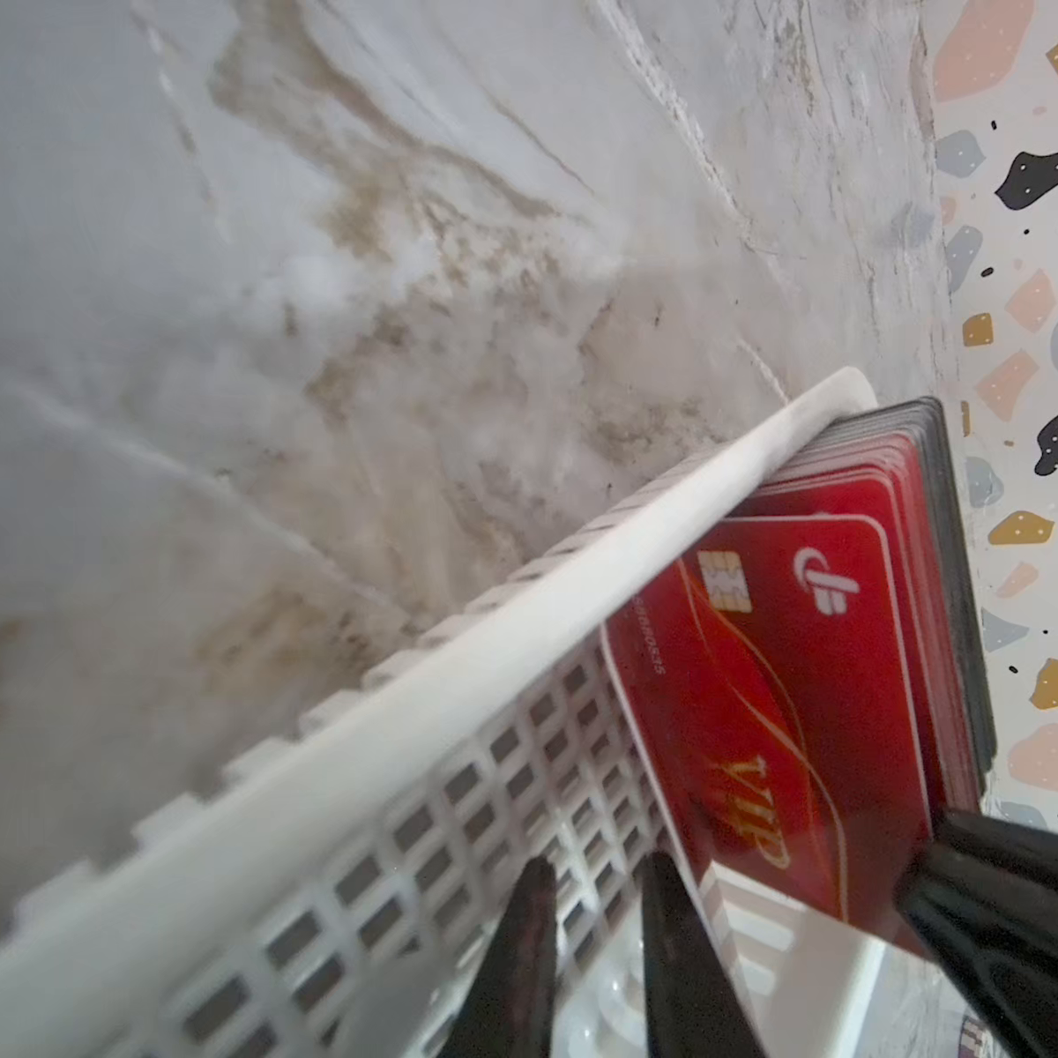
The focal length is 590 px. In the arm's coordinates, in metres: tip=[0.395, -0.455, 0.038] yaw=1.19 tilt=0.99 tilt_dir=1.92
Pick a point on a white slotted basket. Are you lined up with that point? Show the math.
White slotted basket: at (288, 927)
Going straight down, the gripper lands at: (529, 860)
Error right in the picture ≈ -0.042 m
Error up in the picture ≈ 0.003 m
Picture right, in the arm's axes = (cos(yaw), sin(yaw)) = (cos(1.19), sin(1.19)) = (0.372, 0.928)
Picture up, in the arm's axes = (-sin(yaw), cos(yaw)) = (-0.928, 0.372)
Move = error right × picture right + error up × picture up = -0.042 × (0.372, 0.928) + 0.003 × (-0.928, 0.372) = (-0.018, -0.038) m
Goal = tip + move = (0.395, -0.455) + (-0.018, -0.038) = (0.377, -0.493) m
Distance to move = √((-0.018)² + (-0.038)²) = 0.042 m
Lined up (within 0.02 m)? 0.042 ≥ 0.02, so no
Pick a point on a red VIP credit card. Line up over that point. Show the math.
Red VIP credit card: at (759, 655)
Going straight down, the gripper lands at: (529, 860)
Error right in the picture ≈ 0.025 m
Error up in the picture ≈ 0.034 m
Picture right, in the arm's axes = (cos(yaw), sin(yaw)) = (cos(1.19), sin(1.19)) = (0.372, 0.928)
Picture up, in the arm's axes = (-sin(yaw), cos(yaw)) = (-0.928, 0.372)
Move = error right × picture right + error up × picture up = 0.025 × (0.372, 0.928) + 0.034 × (-0.928, 0.372) = (-0.022, 0.036) m
Goal = tip + move = (0.395, -0.455) + (-0.022, 0.036) = (0.373, -0.419) m
Distance to move = √((-0.022)² + 0.036²) = 0.042 m
Lined up already (within 0.02 m)? 0.042 ≥ 0.02, so no
